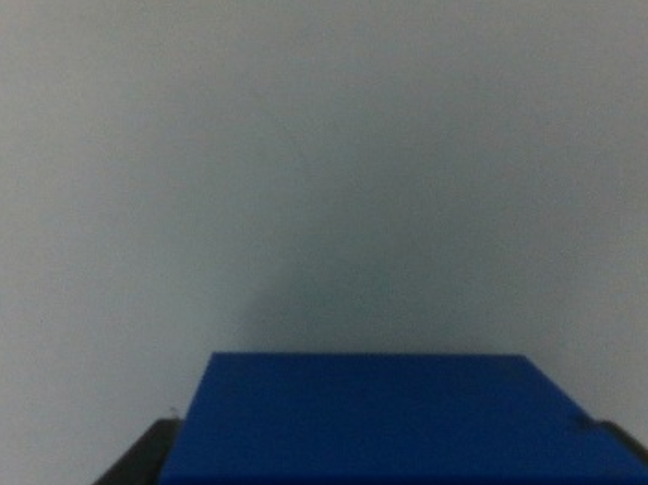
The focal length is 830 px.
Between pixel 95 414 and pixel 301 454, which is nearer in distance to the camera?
pixel 301 454

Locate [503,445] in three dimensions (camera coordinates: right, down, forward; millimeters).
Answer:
(23, 26, 108)

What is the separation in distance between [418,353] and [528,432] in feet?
0.173

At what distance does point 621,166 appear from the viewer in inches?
6.54

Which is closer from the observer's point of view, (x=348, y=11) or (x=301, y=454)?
(x=301, y=454)

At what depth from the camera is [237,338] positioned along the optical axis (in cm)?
16.2

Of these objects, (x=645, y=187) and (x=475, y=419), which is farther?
(x=645, y=187)

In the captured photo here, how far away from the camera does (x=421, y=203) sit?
16.4cm

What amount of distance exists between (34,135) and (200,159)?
3.0cm

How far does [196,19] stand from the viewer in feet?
0.512

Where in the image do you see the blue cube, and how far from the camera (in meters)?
[403, 474], 0.096 meters

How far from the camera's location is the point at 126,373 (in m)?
0.162

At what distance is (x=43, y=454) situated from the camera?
0.163 metres

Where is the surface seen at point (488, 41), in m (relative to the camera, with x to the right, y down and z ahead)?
(0.031, -0.038, 0.161)

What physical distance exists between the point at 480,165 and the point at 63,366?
0.090m

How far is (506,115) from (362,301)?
46 millimetres

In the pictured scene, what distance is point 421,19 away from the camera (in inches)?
6.28

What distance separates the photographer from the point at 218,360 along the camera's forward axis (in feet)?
0.506
